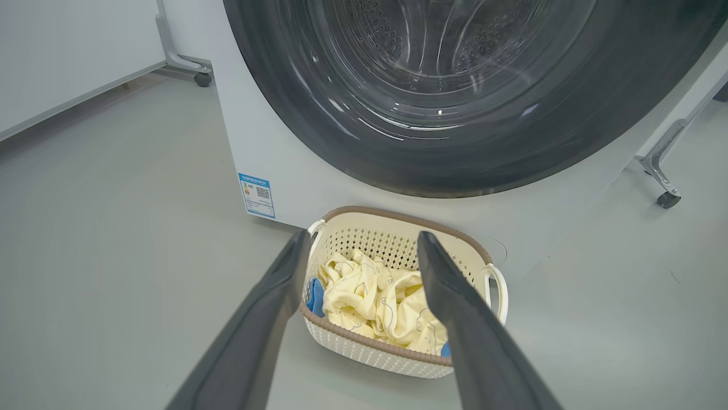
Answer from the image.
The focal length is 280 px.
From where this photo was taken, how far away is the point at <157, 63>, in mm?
1037mm

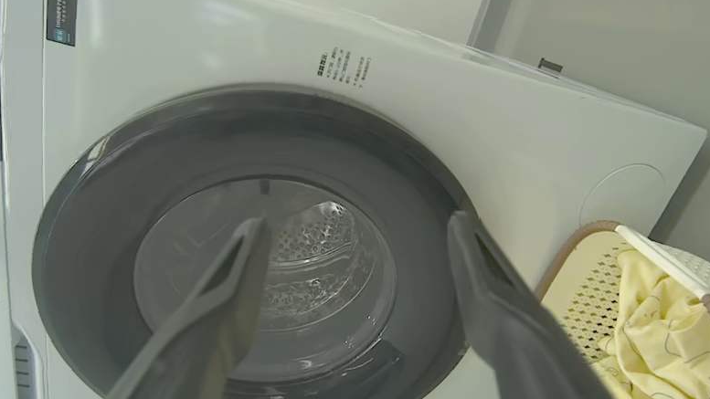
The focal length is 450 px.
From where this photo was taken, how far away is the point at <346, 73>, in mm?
407mm

